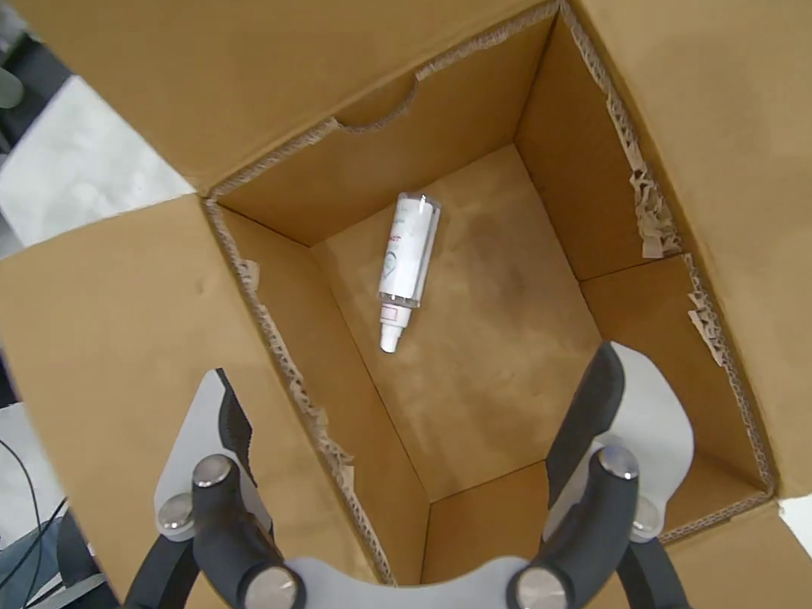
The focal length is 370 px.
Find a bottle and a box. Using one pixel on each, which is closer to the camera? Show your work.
Bottle: at (407, 265), depth ~ 32.2 cm
Box: at (705, 160), depth ~ 16.4 cm
Compare the depths: 16.4 < 32.2
Answer: box
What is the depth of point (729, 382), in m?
0.191
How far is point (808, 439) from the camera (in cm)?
17.8
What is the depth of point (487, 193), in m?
0.344
